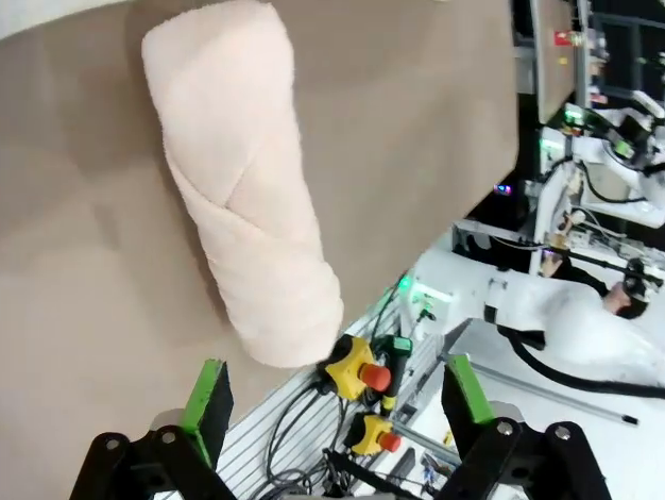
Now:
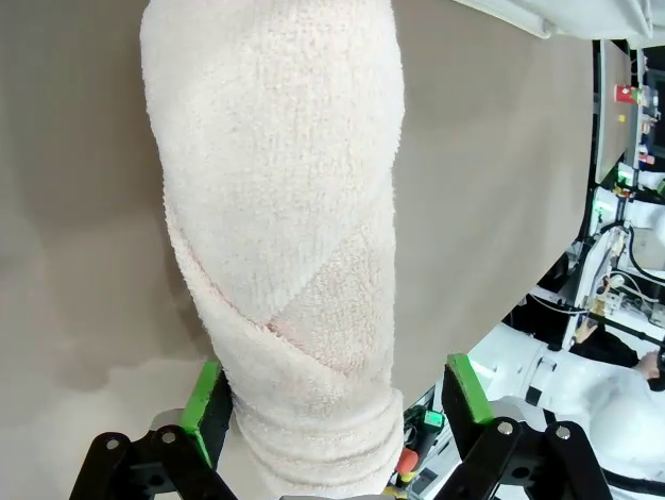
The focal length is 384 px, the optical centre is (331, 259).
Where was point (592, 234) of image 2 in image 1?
[543, 172]
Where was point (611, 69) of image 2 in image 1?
[546, 16]
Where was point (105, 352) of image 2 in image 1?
[129, 256]
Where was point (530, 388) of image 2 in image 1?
[486, 307]
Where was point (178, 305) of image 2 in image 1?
[176, 219]
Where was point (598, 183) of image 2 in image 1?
[543, 123]
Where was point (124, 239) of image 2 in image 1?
[139, 176]
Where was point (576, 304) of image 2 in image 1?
[536, 240]
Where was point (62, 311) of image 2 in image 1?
[100, 227]
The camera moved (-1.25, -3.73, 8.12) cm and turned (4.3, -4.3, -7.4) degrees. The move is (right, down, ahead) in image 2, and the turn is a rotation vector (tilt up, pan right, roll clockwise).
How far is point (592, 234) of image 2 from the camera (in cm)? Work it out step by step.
In image 1: (543, 172)
Lens distortion: too large to triangulate
Depth ~ 134.8 cm
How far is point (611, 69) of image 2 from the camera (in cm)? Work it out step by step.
In image 1: (546, 16)
Lens distortion: too large to triangulate
Depth ~ 107.6 cm
